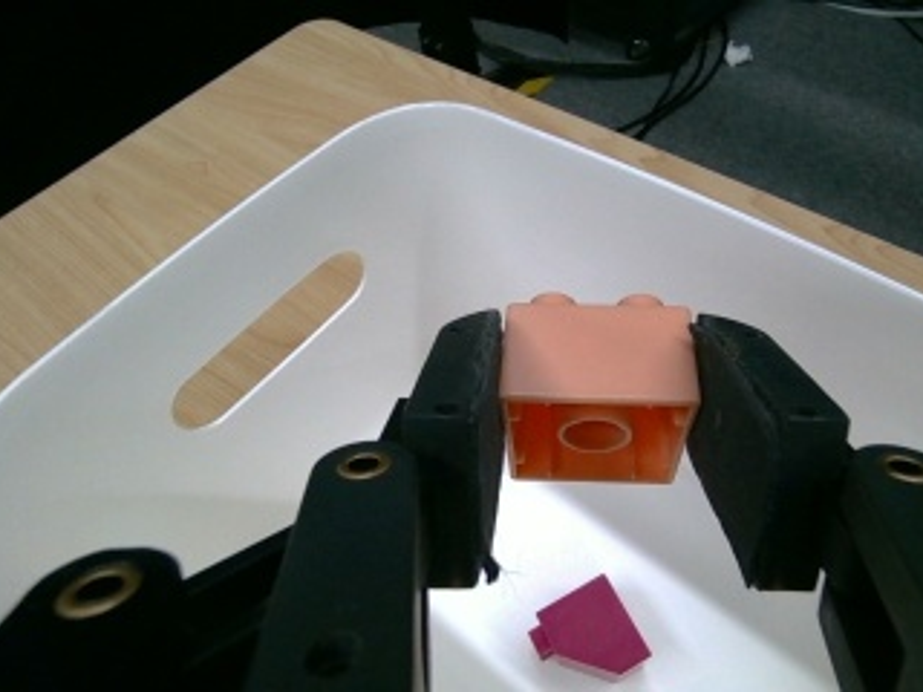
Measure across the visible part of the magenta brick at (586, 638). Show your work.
Physical size ≈ 3.1 cm
Edges: (556, 656), (626, 616)
Size in pixels = √((626 - 556)² + (656 - 616)²) = 81 px
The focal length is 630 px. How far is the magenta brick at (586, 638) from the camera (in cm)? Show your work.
Distance from the camera = focal length · physical size / size in pixels = 630 · 3.1 / 81 = 24.1 cm
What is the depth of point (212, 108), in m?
0.463
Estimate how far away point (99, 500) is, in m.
0.183
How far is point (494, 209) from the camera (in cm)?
23.1
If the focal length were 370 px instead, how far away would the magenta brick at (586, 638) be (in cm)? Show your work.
Distance from the camera = focal length · physical size / size in pixels = 370 · 3.1 / 81 = 14.2 cm
